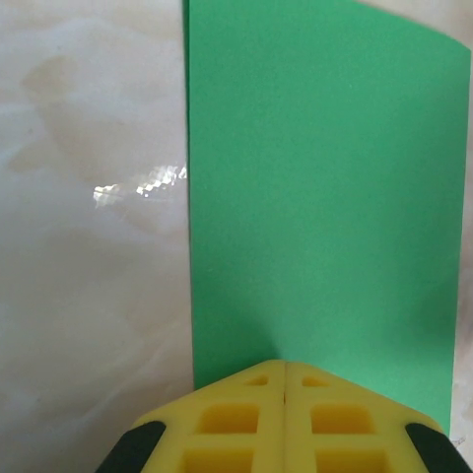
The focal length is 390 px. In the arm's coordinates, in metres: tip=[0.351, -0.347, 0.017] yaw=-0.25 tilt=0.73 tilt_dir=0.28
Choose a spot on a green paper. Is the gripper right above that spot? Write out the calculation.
Green paper: at (329, 103)
Spot straight below the gripper: (281, 378)
Error right in the image ~ 0.013 m
Error up in the image ~ 0.066 m
Image right, in the arm's axes = (cos(yaw), sin(yaw)) = (cos(-0.25), sin(-0.25)) = (0.969, -0.247)
Image up, in the arm's axes = (-sin(yaw), cos(yaw)) = (0.247, 0.969)
Move = error right * image right + error up * image up = 0.013 * (0.969, -0.247) + 0.066 * (0.247, 0.969) = (0.029, 0.061) m
New position = tip + move = (0.351, -0.347) + (0.029, 0.061) = (0.380, -0.286) m
Distance to move = sqrt(0.029**2 + 0.061**2) = 0.068 m
Lined up (within 0.02 m)? 0.068 >= 0.02, so no
